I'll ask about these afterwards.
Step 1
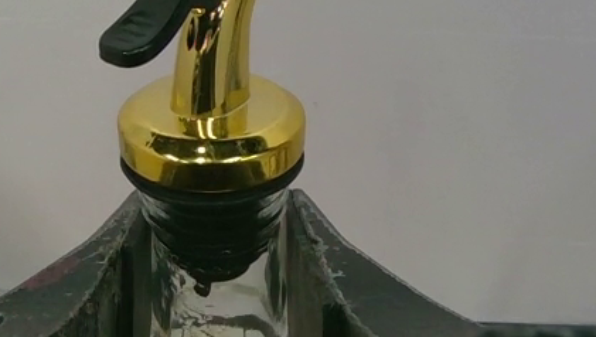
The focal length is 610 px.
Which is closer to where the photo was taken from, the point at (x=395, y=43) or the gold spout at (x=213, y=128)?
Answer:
gold spout at (x=213, y=128)
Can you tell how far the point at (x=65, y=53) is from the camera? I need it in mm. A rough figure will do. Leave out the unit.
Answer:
369
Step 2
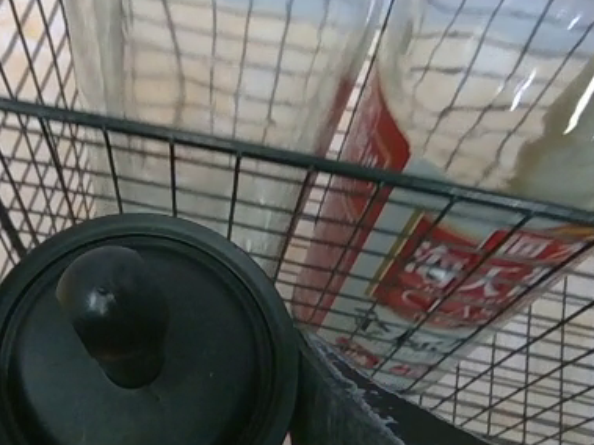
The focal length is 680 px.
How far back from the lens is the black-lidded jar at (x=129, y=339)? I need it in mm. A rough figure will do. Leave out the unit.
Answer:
97
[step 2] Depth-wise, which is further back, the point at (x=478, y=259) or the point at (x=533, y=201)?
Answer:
point at (x=478, y=259)
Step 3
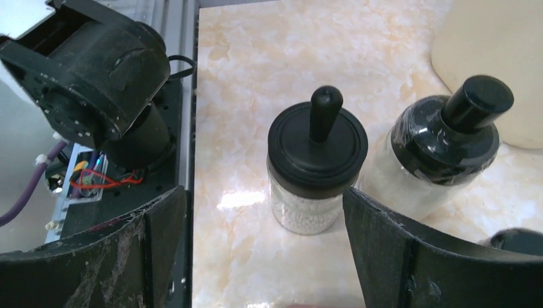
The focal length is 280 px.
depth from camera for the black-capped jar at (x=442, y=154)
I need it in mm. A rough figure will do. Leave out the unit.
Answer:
159
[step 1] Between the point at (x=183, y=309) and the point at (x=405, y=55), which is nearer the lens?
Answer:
point at (x=183, y=309)
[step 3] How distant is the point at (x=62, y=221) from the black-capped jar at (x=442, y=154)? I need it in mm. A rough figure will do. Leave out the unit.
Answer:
315
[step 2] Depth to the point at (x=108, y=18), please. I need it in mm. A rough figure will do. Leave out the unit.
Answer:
115
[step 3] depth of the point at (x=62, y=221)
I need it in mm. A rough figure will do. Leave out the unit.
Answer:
255
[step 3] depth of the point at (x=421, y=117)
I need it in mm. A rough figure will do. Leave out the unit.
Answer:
172
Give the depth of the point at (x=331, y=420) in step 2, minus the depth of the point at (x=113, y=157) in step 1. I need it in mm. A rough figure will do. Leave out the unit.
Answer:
-308
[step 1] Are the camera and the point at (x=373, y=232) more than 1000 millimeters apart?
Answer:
no
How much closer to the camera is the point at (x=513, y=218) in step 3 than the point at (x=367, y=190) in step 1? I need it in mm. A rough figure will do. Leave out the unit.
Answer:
170
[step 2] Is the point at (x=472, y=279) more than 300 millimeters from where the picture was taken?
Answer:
no
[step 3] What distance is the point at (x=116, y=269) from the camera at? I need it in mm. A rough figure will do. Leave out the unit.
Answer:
80
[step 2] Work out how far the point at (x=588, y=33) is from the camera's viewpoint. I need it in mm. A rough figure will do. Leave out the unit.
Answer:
118
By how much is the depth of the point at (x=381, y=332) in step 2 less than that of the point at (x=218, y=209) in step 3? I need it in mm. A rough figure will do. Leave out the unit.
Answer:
62
